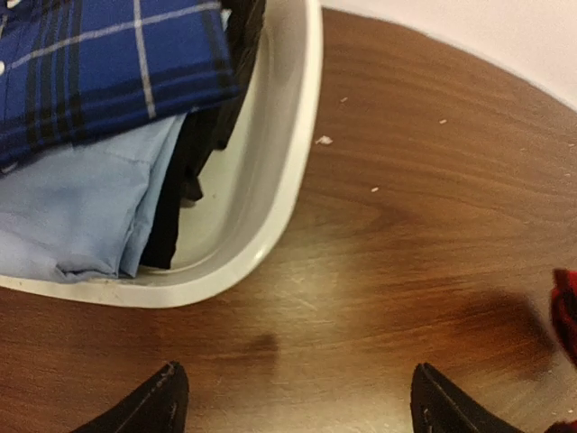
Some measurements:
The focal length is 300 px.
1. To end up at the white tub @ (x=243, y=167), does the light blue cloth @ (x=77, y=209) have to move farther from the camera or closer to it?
farther
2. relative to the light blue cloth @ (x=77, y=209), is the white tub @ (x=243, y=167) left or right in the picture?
right
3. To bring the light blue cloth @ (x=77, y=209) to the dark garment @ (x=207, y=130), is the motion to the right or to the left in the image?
right
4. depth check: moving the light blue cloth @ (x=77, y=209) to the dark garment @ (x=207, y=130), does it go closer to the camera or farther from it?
farther
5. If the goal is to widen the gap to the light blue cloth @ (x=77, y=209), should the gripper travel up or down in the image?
down
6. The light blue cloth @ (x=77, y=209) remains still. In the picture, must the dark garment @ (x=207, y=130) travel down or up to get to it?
down
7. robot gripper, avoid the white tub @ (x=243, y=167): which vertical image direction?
down
